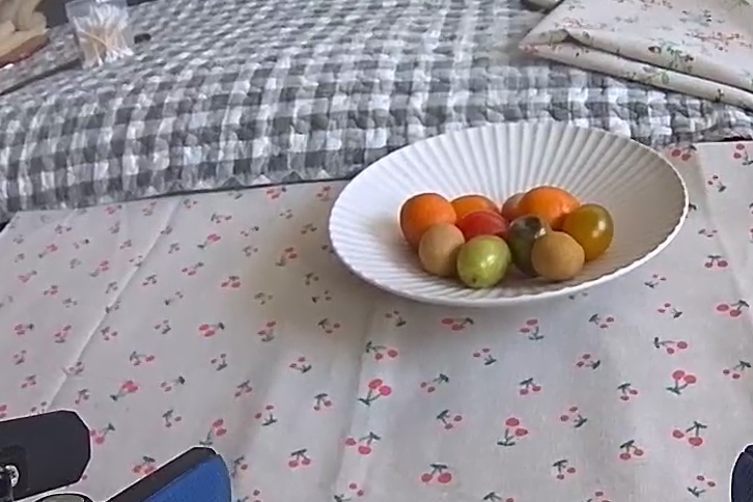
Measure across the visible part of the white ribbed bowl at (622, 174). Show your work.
Real span ~ 21.6 cm
Edge pixels: (330, 221), (686, 207)
Span in pixels = sqrt((686 - 330)**2 + (221 - 207)**2) = 356 px
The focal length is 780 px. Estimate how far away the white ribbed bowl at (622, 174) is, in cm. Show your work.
Depth = focal length * real span / span in pixels = 780 * 21.6 / 356 = 47.3 cm
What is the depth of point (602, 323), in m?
0.43
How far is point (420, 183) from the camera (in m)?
0.53
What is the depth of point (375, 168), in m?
0.53
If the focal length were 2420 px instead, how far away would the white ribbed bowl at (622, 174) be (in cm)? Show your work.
Depth = focal length * real span / span in pixels = 2420 * 21.6 / 356 = 146.8 cm
